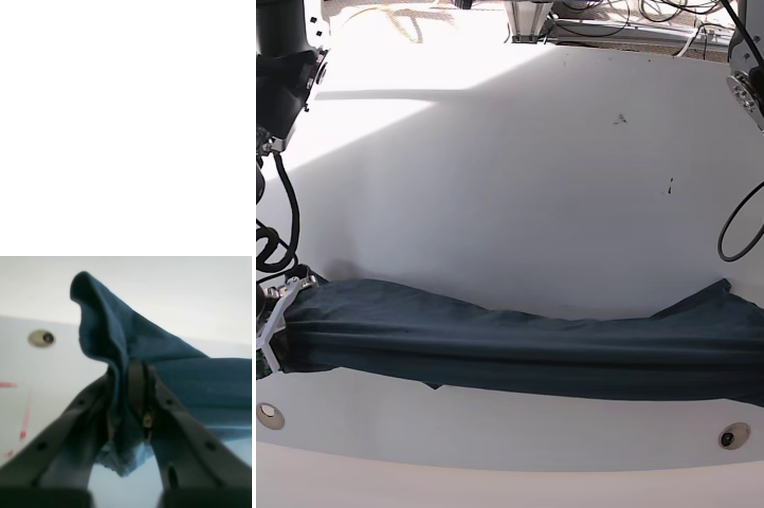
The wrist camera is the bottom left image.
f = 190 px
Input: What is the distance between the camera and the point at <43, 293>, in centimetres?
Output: I'd say 49.6 centimetres.
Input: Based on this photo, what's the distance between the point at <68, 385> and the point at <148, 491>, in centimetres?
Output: I'd say 26.0 centimetres.
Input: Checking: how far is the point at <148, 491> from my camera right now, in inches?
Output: It's 13.3 inches away.
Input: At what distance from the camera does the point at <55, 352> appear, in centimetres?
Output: I'd say 44.9 centimetres.
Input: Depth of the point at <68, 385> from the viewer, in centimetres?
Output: Maybe 41.1 centimetres.
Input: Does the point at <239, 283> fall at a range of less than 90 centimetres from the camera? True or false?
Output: True.
